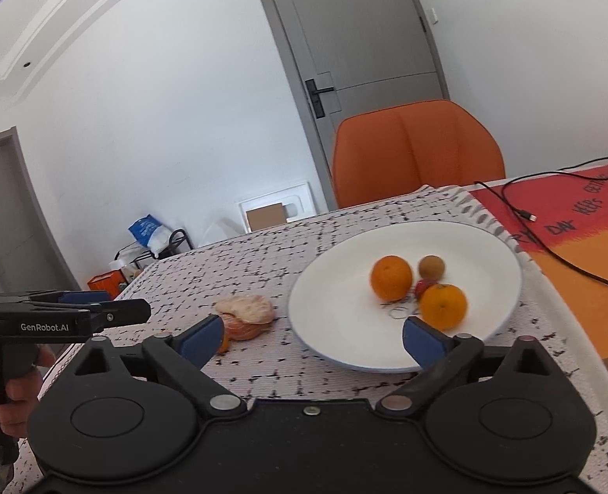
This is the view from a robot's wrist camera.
the depth at pixel (466, 37)? Use mm.
905
the depth at pixel (500, 344)? Use mm.
177
What's the depth to pixel (489, 267)? Use mm.
223
Is pixel (491, 316) less than 300 millimetres from the camera?
yes
Pixel (388, 100) is it farther from camera than pixel (69, 176)?
no
depth from camera for pixel (158, 106)
Use mm.
1604
